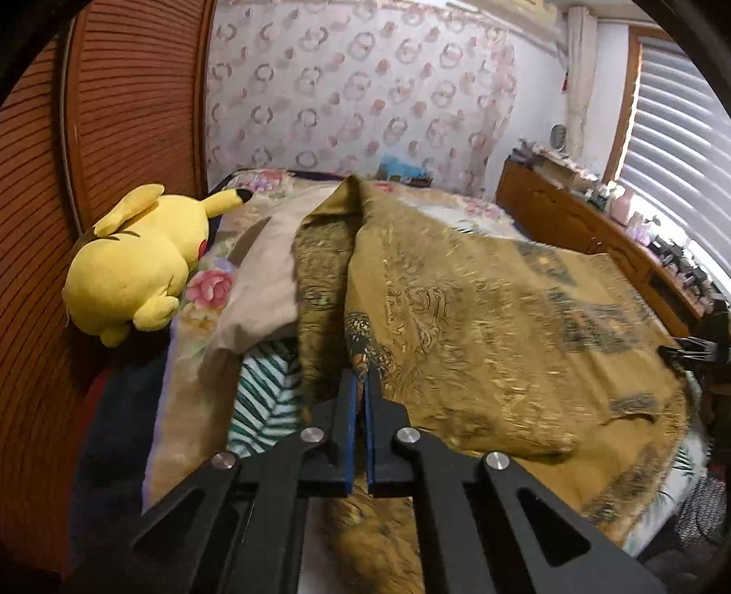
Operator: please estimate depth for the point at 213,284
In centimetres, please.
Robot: About 52.6 centimetres.
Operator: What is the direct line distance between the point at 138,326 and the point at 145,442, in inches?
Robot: About 7.0 inches.
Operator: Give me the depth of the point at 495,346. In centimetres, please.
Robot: About 20.9 centimetres.
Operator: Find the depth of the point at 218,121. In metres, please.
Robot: About 1.530 metres.
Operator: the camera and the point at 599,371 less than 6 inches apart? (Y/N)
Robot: N.
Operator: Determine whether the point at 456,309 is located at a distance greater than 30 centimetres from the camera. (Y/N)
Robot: N.
